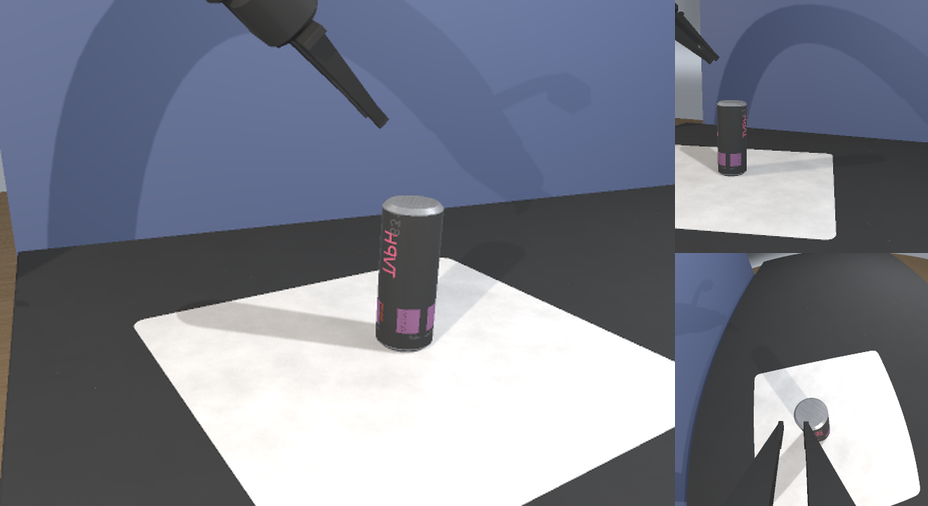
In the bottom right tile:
how much do we shift the wrist sideways to center the fingers on the can at (814, 416)
(Unit: meters)
=> right 0.028 m
how far ahead along the gripper direction is the can at (814, 416)
(Unit: meters)
=> 0.067 m
